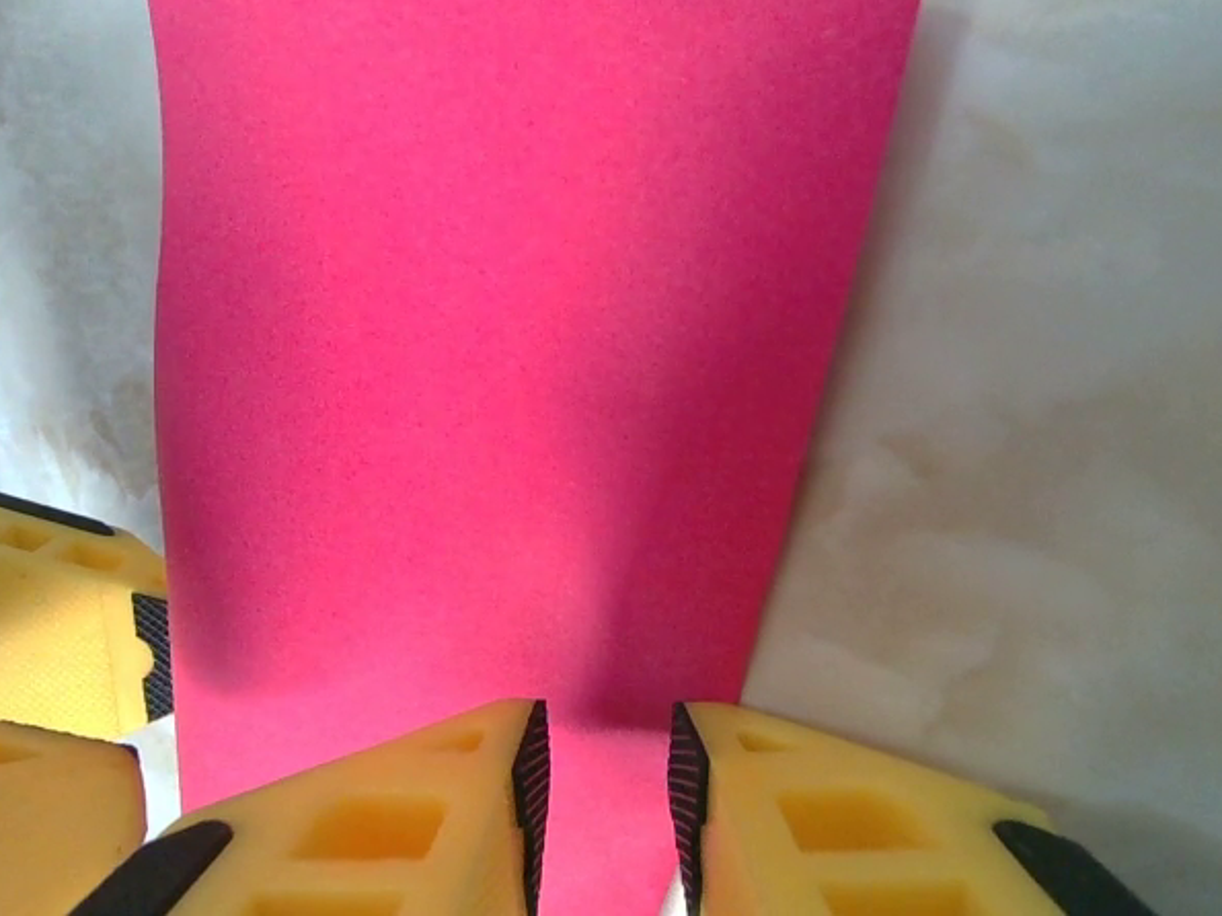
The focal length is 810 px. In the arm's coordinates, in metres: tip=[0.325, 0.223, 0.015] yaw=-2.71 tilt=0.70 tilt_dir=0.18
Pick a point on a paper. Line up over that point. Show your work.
Paper: pixel (516, 208)
Going straight down, the gripper lands at: (622, 731)
Gap right in the image ~ -0.014 m
Gap up in the image ~ 0.058 m
Image right, in the arm's axes = (cos(yaw), sin(yaw)) = (cos(-2.71), sin(-2.71)) = (-0.908, -0.418)
Image up, in the arm's axes = (-sin(yaw), cos(yaw)) = (0.418, -0.908)
Move = gap right * image right + gap up * image up = -0.014 * (-0.908, -0.418) + 0.058 * (0.418, -0.908) = (0.037, -0.047) m
New position = tip + move = (0.325, 0.223) + (0.037, -0.047) = (0.362, 0.176) m
Distance to move = sqrt(0.037**2 + (-0.047)**2) = 0.060 m
Lined up to begin with (within 0.02 m)? 0.060 >= 0.02, so no
